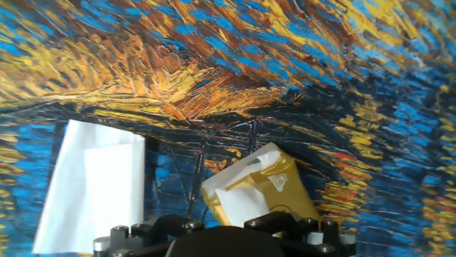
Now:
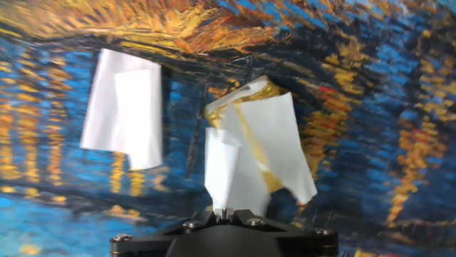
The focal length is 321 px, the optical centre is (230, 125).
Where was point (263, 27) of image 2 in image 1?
[268, 87]
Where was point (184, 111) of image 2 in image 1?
[173, 192]
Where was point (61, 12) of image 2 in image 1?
[17, 77]
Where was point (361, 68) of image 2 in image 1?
[379, 130]
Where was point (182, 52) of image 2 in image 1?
[172, 119]
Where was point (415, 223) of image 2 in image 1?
out of view
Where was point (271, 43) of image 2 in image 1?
[277, 104]
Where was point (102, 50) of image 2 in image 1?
[69, 121]
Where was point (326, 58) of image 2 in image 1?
[341, 120]
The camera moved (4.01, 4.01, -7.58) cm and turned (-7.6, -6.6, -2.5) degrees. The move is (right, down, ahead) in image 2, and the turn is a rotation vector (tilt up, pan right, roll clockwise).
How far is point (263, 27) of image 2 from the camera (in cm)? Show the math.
In image 1: (268, 87)
Lens distortion: small
With the camera's turn undone = (268, 87) rotated by (7.6, 6.6, 2.5) degrees = (310, 44)
Parallax in x = 310 - 263 = 47 px
Pixels from centre = 310 - 230 = 80 px
Depth = (focal length * move right - pixels from centre * move ahead) / parallax = (321 * 4.01 - 80 * (-7.58)) / 47 = (1287.21 - (-606.4)) / 47 = 1893.61 / 47 = 40.3 cm
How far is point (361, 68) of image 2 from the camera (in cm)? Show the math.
In image 1: (379, 130)
Lens distortion: small
With the camera's turn undone = (379, 130) rotated by (7.6, 6.6, 2.5) degrees = (428, 94)
Parallax in x = 428 - 361 = 67 px
Pixels from centre = 428 - 230 = 198 px
Depth = (focal length * move right - pixels from centre * move ahead) / parallax = (321 * 4.01 - 198 * (-7.58)) / 67 = (1287.21 - (-1500.84)) / 67 = 2788.05 / 67 = 41.6 cm
